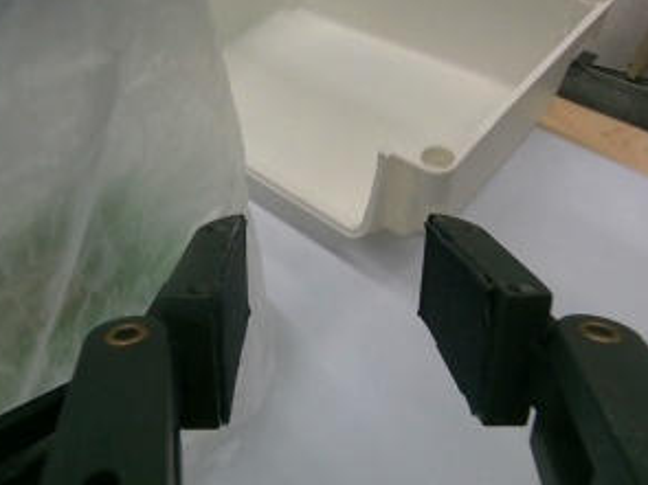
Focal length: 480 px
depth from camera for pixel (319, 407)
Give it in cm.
24.4
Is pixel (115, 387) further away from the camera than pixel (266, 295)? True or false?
False.
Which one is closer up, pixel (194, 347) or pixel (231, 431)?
pixel (194, 347)
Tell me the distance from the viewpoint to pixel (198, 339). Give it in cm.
7.4
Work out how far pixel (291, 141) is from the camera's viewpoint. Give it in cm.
36.8
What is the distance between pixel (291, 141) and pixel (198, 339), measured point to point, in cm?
30.9
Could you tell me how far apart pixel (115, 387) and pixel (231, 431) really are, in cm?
19.5
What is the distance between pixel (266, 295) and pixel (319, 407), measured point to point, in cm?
7.4
